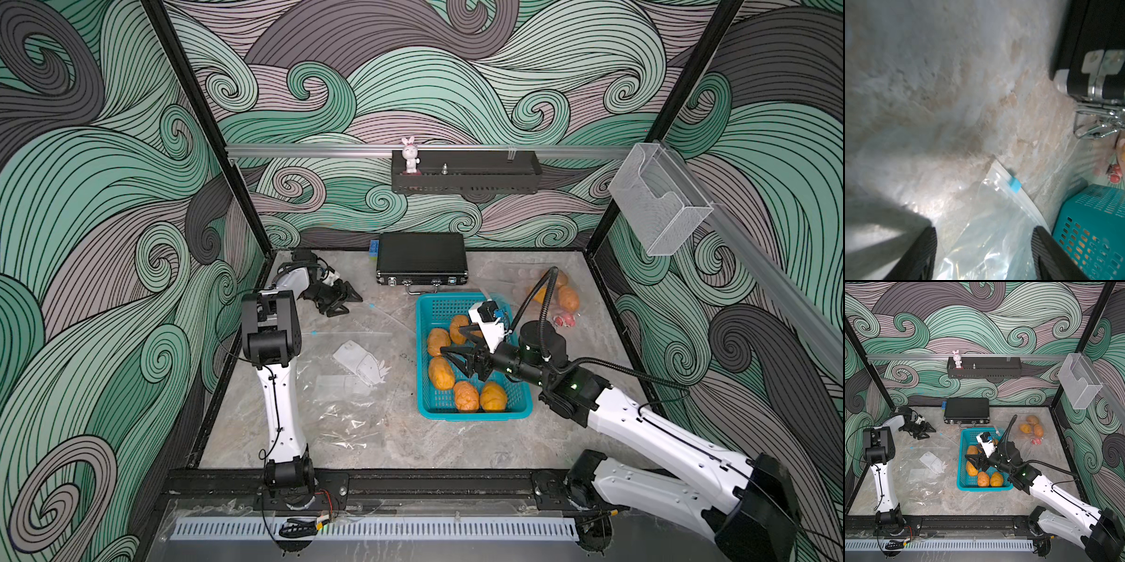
- L/R offset to the flat zipper bag @ (995, 218) from the tips in cm? Just the number. Use signs: + is right.
= +1.1
- Looking at this photo, what's the depth of the flat zipper bag @ (995, 218) in cm? Just the number.
= 14.4
